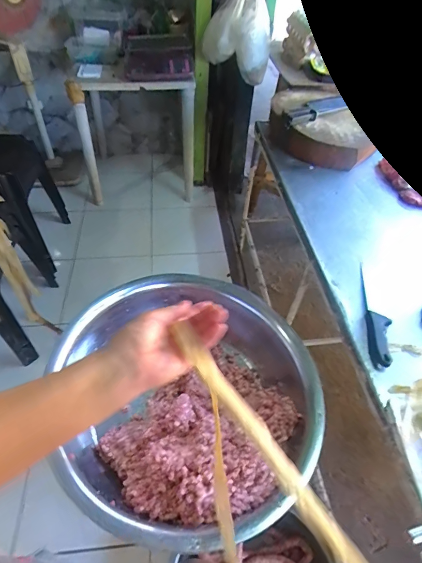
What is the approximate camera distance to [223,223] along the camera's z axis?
219.1 centimetres

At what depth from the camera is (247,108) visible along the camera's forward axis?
193.7 centimetres

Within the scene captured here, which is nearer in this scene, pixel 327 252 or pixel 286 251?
pixel 327 252

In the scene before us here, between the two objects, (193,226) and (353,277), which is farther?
(193,226)

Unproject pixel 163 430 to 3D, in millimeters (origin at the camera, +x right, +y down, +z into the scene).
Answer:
(-107, 330, 813)

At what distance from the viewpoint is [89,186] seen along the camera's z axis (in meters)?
2.099

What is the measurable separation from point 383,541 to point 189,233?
1.506 m

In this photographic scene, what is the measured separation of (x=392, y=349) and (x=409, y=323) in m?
0.100

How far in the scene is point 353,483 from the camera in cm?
127.7

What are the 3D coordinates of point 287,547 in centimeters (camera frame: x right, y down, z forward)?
(21.4, 74.6, 105.6)

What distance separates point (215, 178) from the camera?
2.169 m

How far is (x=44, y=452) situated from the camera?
1.076 feet

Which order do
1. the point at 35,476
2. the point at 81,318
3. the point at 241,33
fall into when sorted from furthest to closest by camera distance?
the point at 241,33 → the point at 35,476 → the point at 81,318

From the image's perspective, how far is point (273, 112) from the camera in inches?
51.42

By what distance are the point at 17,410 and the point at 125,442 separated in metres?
0.541

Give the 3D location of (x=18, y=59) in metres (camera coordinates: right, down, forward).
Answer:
(-0.927, -1.072, 1.626)

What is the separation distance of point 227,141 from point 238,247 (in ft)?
2.103

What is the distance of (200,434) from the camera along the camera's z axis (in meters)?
0.765

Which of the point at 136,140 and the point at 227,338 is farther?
the point at 136,140

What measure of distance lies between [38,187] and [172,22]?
1140 millimetres

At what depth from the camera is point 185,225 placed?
80.17 inches

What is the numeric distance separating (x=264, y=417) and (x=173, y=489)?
0.246 metres

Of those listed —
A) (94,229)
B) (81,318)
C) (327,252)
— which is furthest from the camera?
(94,229)
